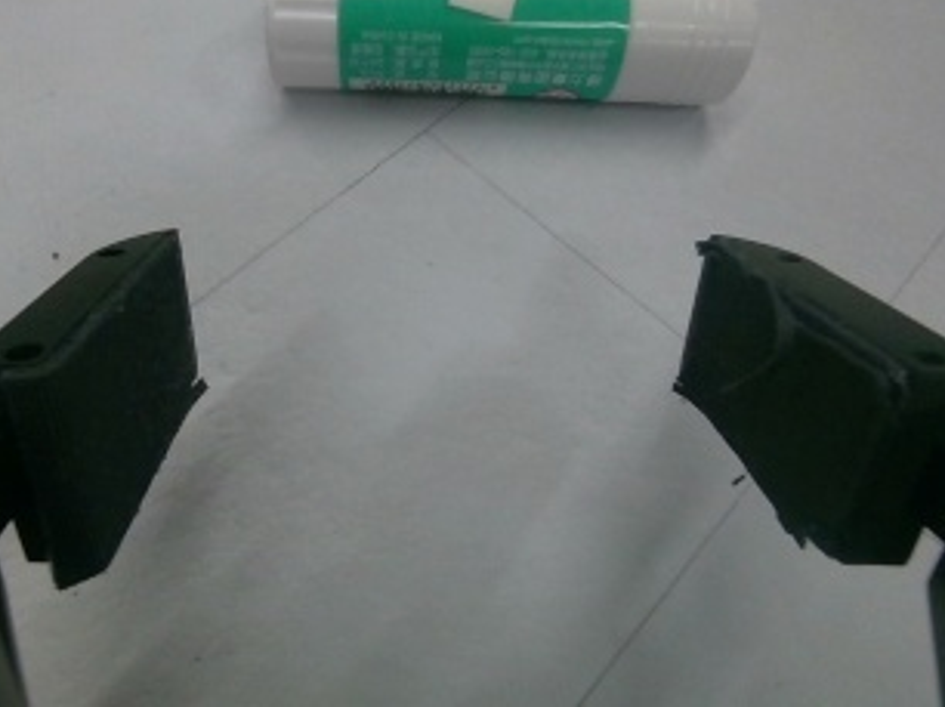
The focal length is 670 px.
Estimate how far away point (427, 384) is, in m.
0.120
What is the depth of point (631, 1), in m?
0.127
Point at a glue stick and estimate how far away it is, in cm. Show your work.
Position in the image: (600, 35)
Edges: (265, 20), (756, 40)
Span in pixels = sqrt((756 - 265)^2 + (40 - 20)^2) = 491 px
Physical span ≈ 9.5 cm
Depth = focal length * physical span / span in pixels = 670 * 9.5 / 491 = 13.0 cm
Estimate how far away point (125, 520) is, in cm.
8.3
